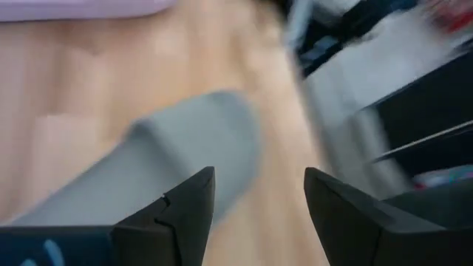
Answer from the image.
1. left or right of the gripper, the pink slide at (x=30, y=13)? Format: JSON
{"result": "left"}
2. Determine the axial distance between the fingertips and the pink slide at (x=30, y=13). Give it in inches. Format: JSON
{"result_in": 5.1}
